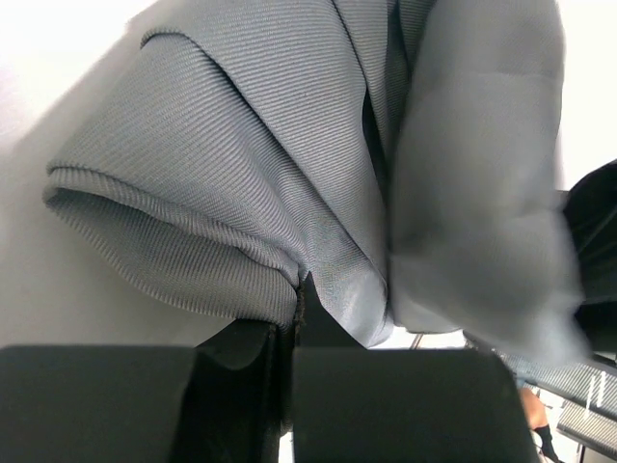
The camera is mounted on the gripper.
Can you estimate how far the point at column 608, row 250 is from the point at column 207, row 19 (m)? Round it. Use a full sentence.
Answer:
Between the point at column 207, row 19 and the point at column 608, row 250, the distance is 0.13 m.
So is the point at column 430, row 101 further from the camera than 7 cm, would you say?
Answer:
Yes
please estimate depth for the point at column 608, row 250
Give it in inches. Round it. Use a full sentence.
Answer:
Relative to the camera, the point at column 608, row 250 sits at a depth of 5 in.
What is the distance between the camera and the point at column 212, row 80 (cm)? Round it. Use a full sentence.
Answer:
Relative to the camera, the point at column 212, row 80 sits at a depth of 9 cm.
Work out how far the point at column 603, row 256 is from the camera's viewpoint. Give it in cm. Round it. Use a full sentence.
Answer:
The point at column 603, row 256 has a depth from the camera of 12 cm.
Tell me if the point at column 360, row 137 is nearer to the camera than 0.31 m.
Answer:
Yes
